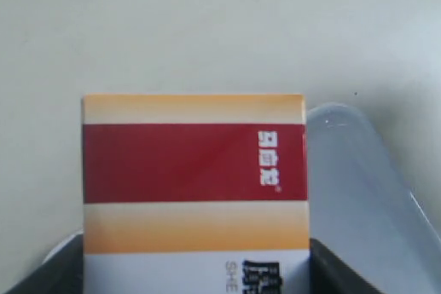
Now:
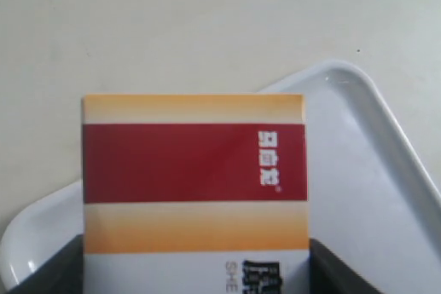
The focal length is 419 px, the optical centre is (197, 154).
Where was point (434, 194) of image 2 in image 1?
[426, 225]
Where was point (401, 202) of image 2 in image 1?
[396, 232]
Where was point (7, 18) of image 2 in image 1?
[45, 72]
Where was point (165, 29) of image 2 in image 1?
[182, 78]
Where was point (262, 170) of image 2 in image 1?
moved
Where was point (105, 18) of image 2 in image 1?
[130, 70]
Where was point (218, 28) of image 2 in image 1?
[230, 76]
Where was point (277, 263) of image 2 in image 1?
moved
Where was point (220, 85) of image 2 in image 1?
hidden
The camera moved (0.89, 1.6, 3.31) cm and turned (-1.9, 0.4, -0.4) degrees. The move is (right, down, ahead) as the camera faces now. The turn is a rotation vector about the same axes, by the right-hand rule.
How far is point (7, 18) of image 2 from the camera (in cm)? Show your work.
Same point in image 1: (45, 72)
Lens distortion: small
With the camera's turn undone = (45, 72) rotated by (1.9, -0.4, 0.4) degrees = (41, 56)
Parallax in y = 56 − 18 = 38 px
Pixels from centre = 56 − 154 = -98 px
Depth = (focal length × move down − pixels from centre × move ahead) ÷ parallax = (419 × 1.6 − (-98) × 3.31) ÷ 38 = (670.4 − (-324.38)) ÷ 38 = 994.78 ÷ 38 = 26.2 cm
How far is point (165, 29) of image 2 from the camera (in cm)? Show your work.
Same point in image 1: (182, 78)
Lens distortion: small
With the camera's turn undone = (182, 78) rotated by (1.9, -0.4, 0.4) degrees = (180, 63)
Parallax in y = 63 − 29 = 34 px
Pixels from centre = 63 − 154 = -91 px
Depth = (focal length × move down − pixels from centre × move ahead) ÷ parallax = (419 × 1.6 − (-91) × 3.31) ÷ 34 = (670.4 − (-301.21)) ÷ 34 = 971.61 ÷ 34 = 28.6 cm
